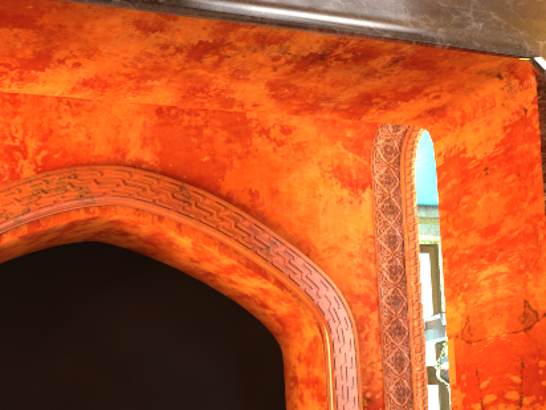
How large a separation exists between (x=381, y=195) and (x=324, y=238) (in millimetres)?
492

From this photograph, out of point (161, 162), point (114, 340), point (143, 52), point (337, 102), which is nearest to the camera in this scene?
point (143, 52)

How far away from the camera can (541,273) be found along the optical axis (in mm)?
4722

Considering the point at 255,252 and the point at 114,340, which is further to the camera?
the point at 114,340

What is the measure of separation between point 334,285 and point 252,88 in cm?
272

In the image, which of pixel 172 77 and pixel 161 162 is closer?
pixel 172 77

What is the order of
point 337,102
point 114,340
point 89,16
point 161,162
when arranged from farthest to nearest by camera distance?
point 114,340 → point 161,162 → point 337,102 → point 89,16

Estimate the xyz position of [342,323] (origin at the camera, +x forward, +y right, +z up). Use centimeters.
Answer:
(765, 42, -76)

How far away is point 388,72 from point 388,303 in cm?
308

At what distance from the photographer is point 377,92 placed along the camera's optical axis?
5256mm

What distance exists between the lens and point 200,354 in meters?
8.24

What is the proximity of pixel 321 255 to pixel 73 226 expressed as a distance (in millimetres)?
1431

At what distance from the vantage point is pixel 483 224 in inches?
207

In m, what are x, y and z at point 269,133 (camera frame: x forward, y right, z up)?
(7.83, -0.03, 0.45)

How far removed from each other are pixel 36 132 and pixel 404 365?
2.56 meters

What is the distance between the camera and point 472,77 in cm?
503

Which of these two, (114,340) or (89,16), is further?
(114,340)

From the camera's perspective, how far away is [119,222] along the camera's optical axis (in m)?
7.59

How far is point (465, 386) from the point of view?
5.39m

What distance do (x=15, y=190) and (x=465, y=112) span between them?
293cm

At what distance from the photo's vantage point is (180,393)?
8.15 meters

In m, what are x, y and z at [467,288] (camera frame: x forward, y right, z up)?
(5.40, 0.86, -0.38)

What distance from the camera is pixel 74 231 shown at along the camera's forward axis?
775cm
